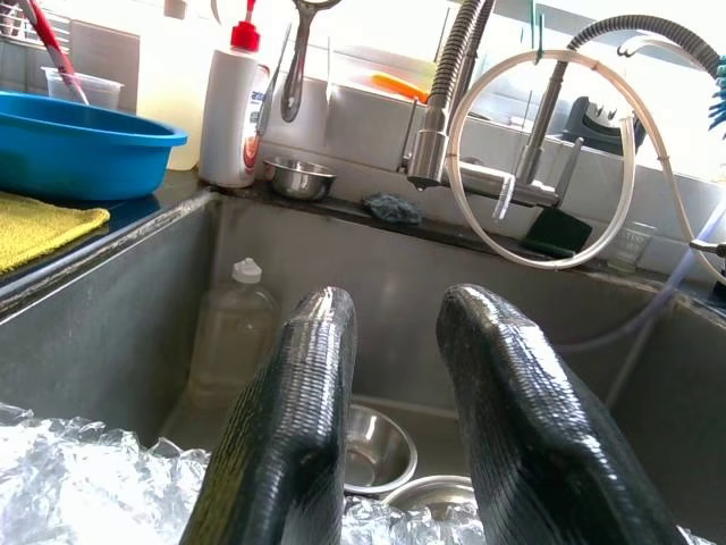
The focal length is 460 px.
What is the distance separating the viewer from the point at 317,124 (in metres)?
0.527

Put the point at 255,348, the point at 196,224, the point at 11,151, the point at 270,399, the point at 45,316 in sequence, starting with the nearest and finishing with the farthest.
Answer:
the point at 270,399
the point at 45,316
the point at 11,151
the point at 196,224
the point at 255,348

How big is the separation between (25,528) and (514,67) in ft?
1.706

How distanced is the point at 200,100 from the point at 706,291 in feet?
2.044

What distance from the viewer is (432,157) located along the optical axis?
0.294 metres

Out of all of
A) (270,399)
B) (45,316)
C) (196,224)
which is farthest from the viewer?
(196,224)

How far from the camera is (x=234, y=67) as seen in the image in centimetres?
44.4

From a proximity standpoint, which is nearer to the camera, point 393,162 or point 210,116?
point 210,116

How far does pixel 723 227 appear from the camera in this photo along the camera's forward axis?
0.514 m

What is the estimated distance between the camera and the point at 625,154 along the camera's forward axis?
543mm

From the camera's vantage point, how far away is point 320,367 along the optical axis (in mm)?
65

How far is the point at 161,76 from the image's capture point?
475 millimetres

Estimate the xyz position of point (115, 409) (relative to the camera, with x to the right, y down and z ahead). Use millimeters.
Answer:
(-183, 103, 324)

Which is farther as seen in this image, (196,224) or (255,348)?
(255,348)

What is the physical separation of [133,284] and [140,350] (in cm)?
6.5

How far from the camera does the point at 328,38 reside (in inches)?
20.18

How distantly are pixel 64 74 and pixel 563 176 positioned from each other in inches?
20.99

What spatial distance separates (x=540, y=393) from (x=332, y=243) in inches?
17.99

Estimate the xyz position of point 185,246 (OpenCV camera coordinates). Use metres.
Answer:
(-0.164, -0.018, 0.408)

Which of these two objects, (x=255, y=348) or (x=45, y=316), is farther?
(x=255, y=348)

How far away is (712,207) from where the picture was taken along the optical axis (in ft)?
1.758

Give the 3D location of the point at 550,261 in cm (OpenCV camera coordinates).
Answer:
(21.1, -0.6, 51.7)

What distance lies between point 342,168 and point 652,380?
44.0 centimetres
